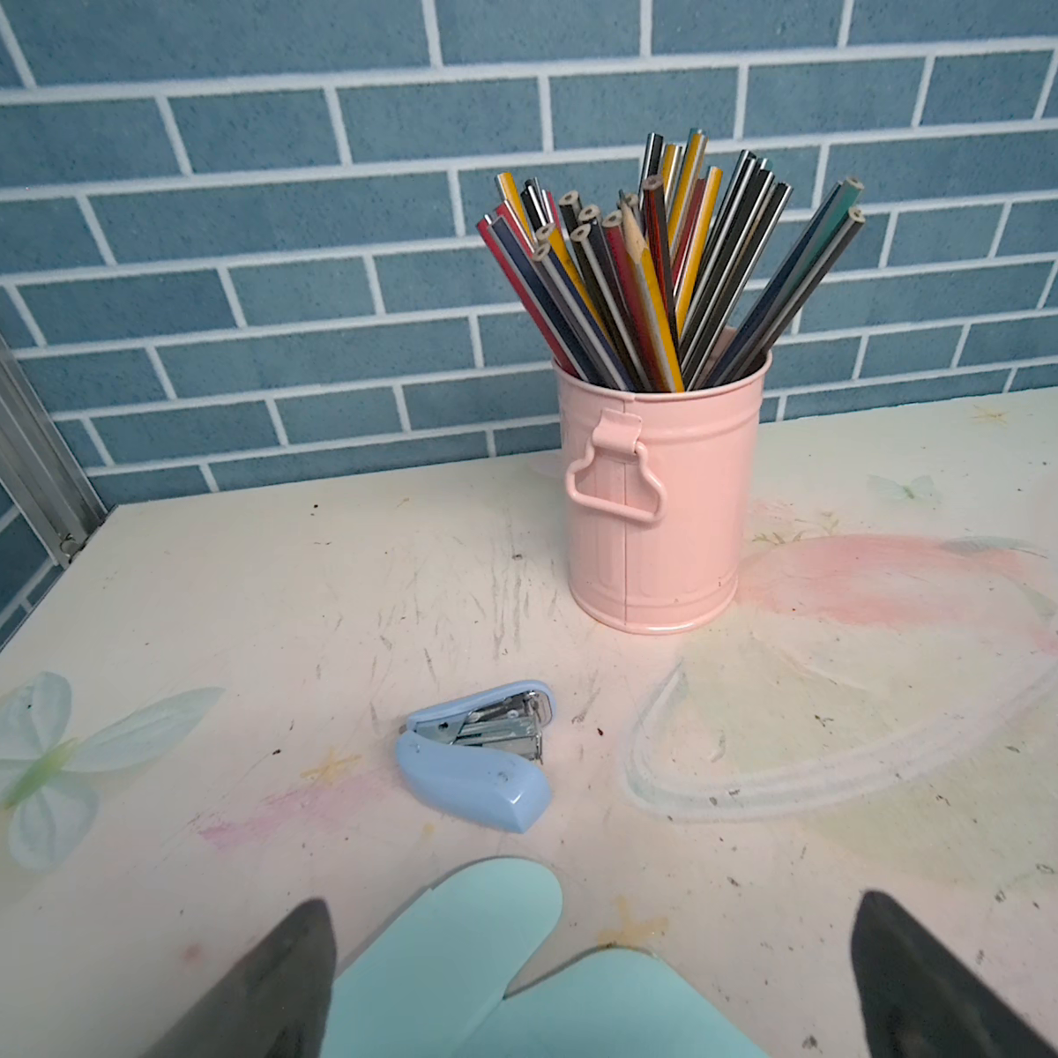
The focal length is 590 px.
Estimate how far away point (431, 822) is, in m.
0.229
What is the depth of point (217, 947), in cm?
19.8
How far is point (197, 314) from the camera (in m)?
0.400
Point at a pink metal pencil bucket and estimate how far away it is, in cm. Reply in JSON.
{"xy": [655, 450], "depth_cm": 24.0}
